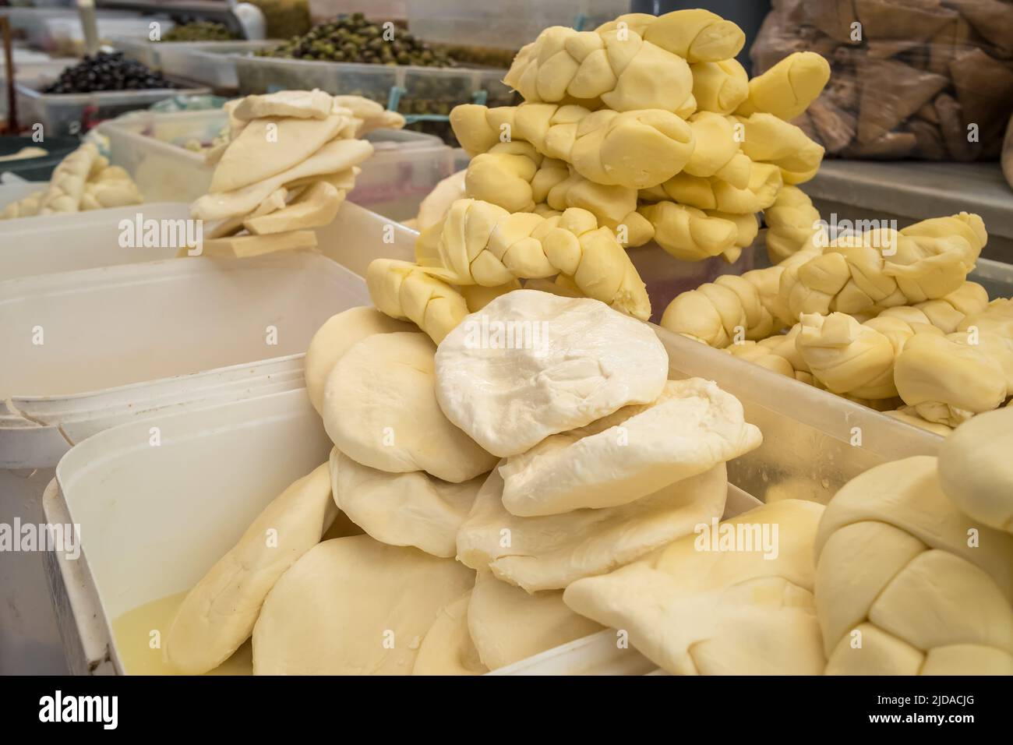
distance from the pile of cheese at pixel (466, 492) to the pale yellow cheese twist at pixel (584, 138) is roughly 24.7 centimeters
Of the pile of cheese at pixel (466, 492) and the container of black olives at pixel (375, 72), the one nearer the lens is the pile of cheese.
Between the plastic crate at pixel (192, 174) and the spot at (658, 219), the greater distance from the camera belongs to the plastic crate at pixel (192, 174).
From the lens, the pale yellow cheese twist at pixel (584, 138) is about 84.9 centimeters away.
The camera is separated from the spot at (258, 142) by 112.3 centimeters.
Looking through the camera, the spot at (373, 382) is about 81.3 centimeters away.
